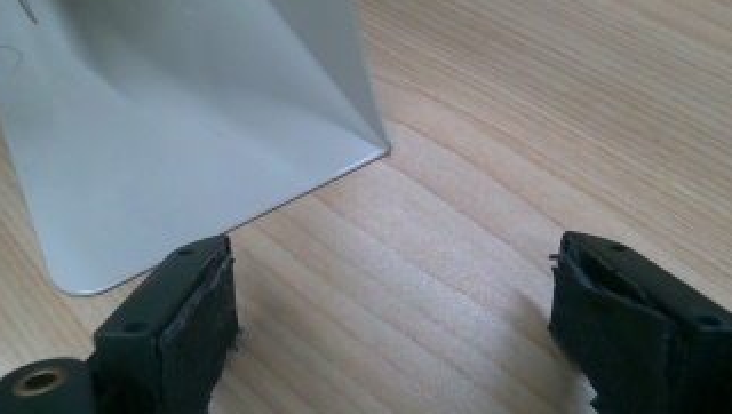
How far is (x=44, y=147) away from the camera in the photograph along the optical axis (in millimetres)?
129

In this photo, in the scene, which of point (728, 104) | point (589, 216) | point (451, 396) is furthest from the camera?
point (728, 104)

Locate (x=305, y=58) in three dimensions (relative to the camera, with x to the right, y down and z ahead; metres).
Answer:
(-0.018, -0.044, 0.149)

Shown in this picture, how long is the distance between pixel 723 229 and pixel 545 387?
62mm

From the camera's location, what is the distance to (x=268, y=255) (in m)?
0.11

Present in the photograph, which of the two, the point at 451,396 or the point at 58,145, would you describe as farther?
the point at 58,145

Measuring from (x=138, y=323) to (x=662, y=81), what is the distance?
0.15 metres

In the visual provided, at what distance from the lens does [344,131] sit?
0.13 m

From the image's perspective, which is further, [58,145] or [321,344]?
[58,145]

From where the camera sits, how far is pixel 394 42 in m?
0.15

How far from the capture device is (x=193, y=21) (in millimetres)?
157

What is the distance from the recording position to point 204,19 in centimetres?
15.7

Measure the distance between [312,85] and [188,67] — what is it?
0.122ft

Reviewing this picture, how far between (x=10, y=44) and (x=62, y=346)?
102 millimetres

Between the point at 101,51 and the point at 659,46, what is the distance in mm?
168

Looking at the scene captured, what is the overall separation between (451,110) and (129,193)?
87 mm

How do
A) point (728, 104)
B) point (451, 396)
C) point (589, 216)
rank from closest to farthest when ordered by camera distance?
point (451, 396), point (589, 216), point (728, 104)

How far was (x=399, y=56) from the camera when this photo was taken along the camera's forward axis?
15.0cm

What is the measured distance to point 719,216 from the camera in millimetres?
122

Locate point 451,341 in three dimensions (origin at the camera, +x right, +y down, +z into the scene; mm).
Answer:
(18, 28, 104)

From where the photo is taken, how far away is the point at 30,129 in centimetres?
13.2

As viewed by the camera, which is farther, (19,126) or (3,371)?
(19,126)

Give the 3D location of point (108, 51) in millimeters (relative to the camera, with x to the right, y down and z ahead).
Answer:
(-77, -47, 149)
